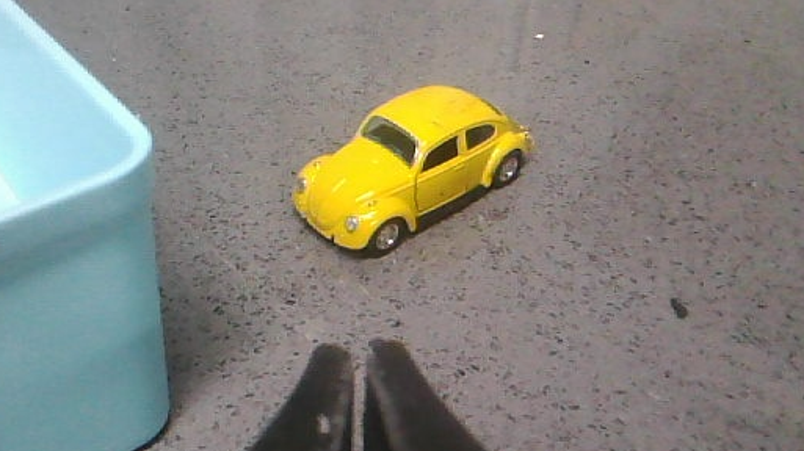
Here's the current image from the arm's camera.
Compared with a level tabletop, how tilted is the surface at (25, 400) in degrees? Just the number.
86

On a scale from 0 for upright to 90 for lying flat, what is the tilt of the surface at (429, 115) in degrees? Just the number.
82

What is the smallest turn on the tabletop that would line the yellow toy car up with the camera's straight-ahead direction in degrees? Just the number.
49

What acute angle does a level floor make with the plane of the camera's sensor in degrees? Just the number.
50

